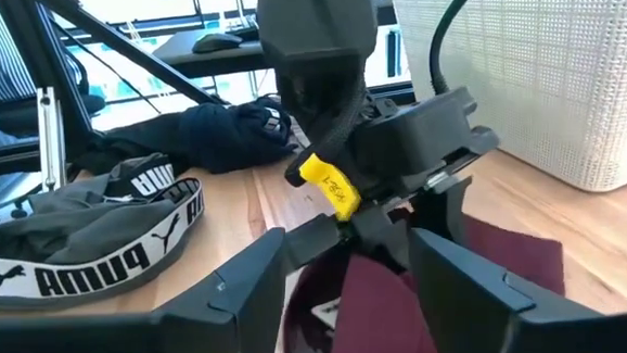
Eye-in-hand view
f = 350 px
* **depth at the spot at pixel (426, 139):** 18.5cm
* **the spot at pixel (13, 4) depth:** 42.8cm
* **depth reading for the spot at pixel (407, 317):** 19.7cm
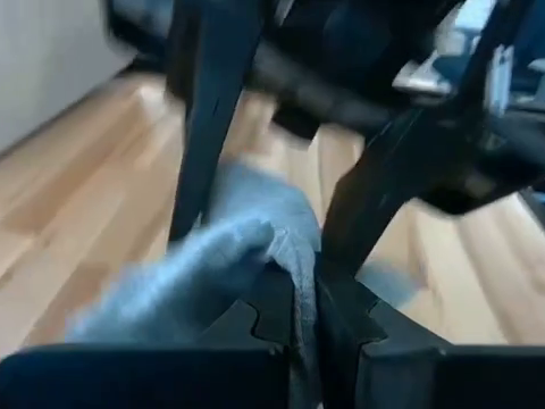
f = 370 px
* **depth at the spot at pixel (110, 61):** 49.6cm
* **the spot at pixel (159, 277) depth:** 10.4cm
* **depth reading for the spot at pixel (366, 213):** 12.1cm
